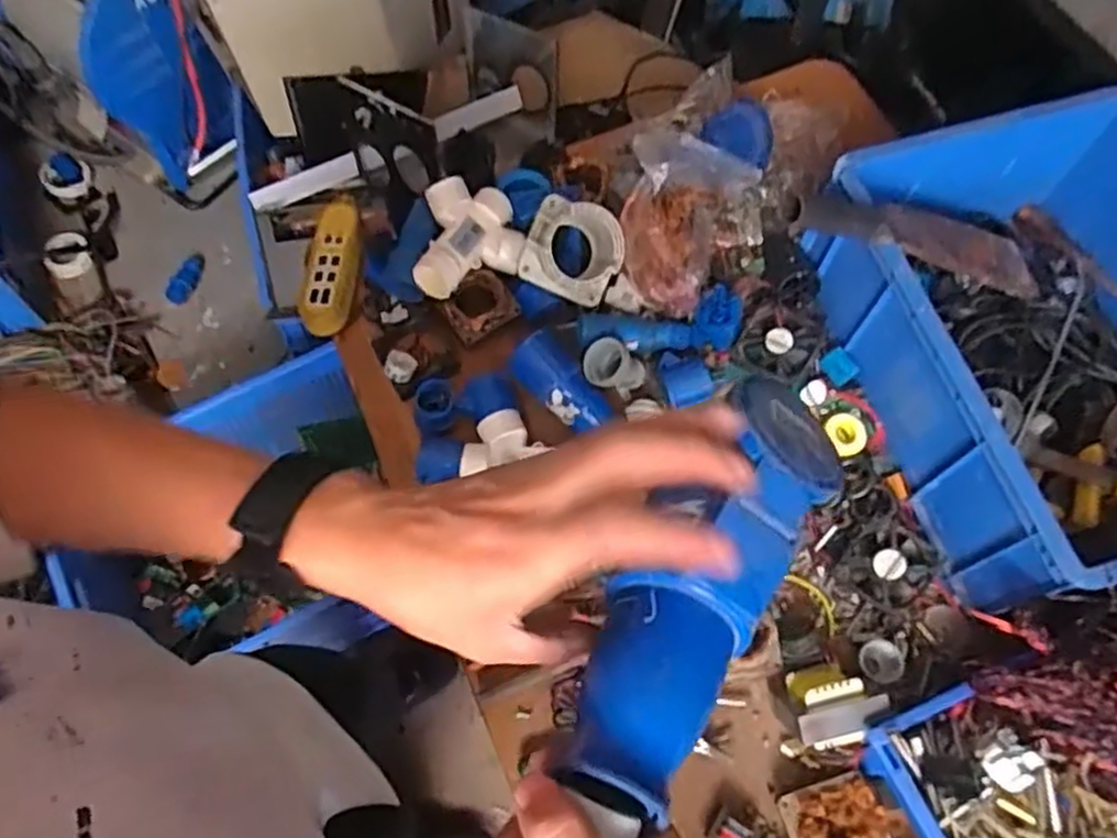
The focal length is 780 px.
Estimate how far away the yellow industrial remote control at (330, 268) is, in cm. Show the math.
Opposite edges: (346, 196), (320, 340)
True size across the view ≈ 18.0 cm
Size in pixels = √((346 − 320)² + (340 − 196)²) = 146 px
Depth = focal length × true size ÷ size in pixels = 780 × 18.0 ÷ 146 = 96.2 cm
